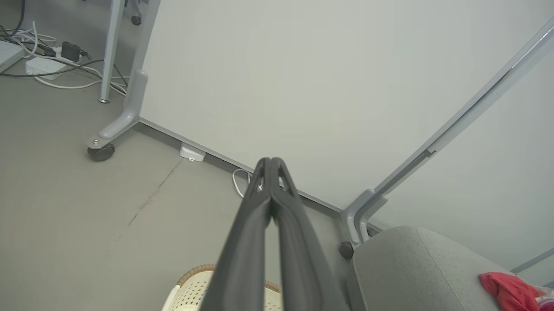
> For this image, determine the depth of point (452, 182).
The camera is 33.8 in from point (452, 182).
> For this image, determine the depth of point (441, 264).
The camera is 19.5 in from point (441, 264).
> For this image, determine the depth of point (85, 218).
The camera is 19.3 in from point (85, 218).
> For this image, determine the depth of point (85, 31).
The camera is 45.2 in from point (85, 31).
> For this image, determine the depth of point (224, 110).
The camera is 28.4 in from point (224, 110).
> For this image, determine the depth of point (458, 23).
The camera is 22.4 in from point (458, 23).
